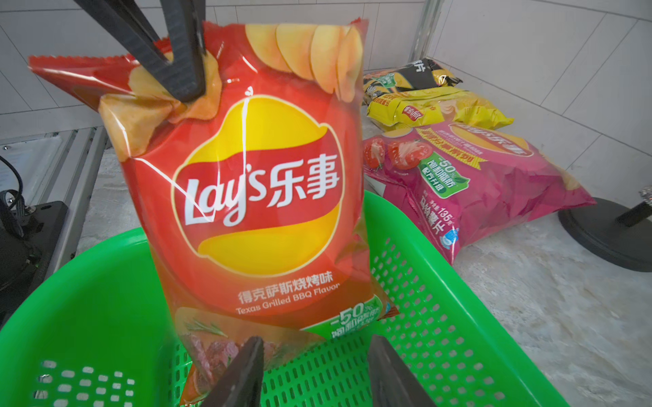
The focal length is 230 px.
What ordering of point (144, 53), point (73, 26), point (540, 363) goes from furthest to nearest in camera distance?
point (73, 26)
point (540, 363)
point (144, 53)

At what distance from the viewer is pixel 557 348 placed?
22.1 centimetres

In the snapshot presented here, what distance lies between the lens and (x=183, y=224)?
0.378 ft

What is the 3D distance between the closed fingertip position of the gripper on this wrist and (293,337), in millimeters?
36

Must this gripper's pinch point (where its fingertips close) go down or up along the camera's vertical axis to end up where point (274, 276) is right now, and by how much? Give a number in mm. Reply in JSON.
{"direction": "up", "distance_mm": 21}

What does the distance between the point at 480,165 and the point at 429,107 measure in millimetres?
170

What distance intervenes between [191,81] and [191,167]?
3.7cm

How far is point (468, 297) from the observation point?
0.14 m

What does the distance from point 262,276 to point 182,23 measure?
11.5 cm

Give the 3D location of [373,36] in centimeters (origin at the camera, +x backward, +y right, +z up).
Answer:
(-55.1, 13.9, 40.5)

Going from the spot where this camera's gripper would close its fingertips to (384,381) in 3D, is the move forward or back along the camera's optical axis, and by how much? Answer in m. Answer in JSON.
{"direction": "back", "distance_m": 0.019}

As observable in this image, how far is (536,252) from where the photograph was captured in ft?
0.96

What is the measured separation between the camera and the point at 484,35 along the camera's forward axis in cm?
45.5

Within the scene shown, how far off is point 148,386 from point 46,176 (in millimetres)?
388

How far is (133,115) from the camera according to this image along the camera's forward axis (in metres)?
0.11

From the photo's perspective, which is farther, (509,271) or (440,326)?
(509,271)

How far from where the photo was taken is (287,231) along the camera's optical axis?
119 millimetres

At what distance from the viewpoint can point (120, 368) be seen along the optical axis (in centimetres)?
17.3

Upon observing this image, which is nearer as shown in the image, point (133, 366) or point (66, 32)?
point (133, 366)

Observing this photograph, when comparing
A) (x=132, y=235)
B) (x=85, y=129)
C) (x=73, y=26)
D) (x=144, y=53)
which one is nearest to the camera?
(x=144, y=53)

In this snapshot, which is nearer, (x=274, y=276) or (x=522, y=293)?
(x=274, y=276)

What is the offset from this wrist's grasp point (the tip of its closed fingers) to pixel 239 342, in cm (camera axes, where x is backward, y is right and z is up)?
(-2.6, -4.1, -1.2)

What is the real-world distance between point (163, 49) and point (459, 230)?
25.1cm

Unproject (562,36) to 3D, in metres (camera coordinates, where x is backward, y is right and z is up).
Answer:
(-0.360, 0.387, 0.264)

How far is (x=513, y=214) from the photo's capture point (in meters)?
0.25

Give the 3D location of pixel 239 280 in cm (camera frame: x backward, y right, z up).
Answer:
(-11.9, -3.9, -3.1)

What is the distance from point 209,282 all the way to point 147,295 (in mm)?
111
